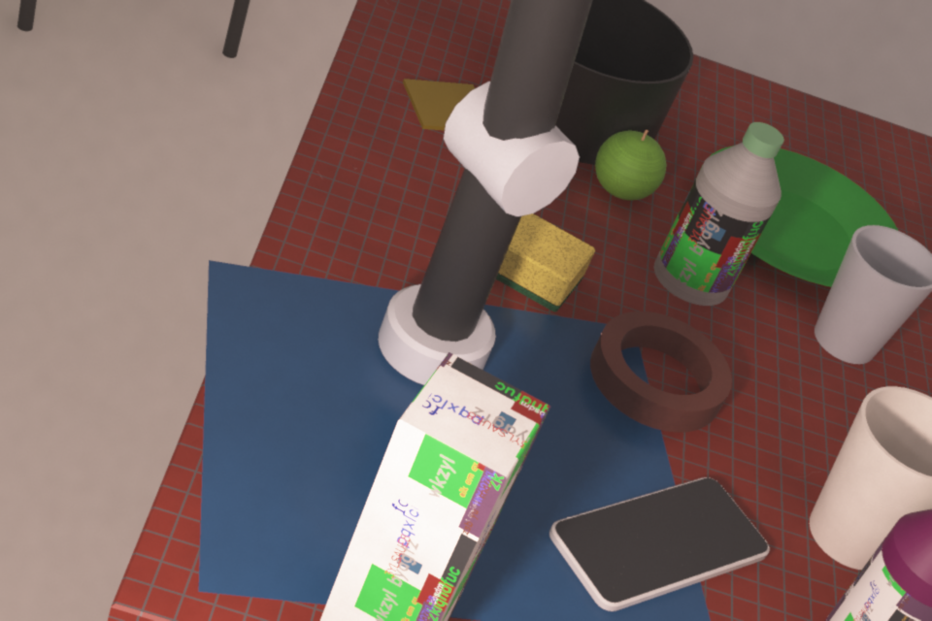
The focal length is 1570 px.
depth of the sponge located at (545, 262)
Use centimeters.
125.0
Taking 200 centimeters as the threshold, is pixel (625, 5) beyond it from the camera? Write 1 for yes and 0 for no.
0
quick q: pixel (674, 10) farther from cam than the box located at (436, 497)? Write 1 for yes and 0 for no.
1
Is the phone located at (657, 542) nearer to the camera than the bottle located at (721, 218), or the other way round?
phone
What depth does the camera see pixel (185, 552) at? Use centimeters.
97.8
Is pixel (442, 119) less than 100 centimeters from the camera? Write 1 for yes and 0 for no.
0
